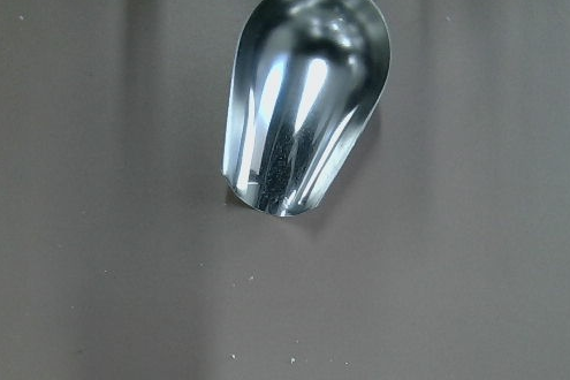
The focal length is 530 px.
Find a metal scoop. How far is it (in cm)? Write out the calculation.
Pixel: (312, 59)
Endpoints: (231, 91), (371, 111)
Size in the image = sqrt((371 - 231)^2 + (111 - 91)^2) = 141 px
True size ≈ 9.1 cm
Depth = focal length * true size / size in the image = 530 * 9.1 / 141 = 34.2 cm
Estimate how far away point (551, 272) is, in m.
0.366
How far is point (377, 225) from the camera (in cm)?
36.8
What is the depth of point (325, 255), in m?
0.368
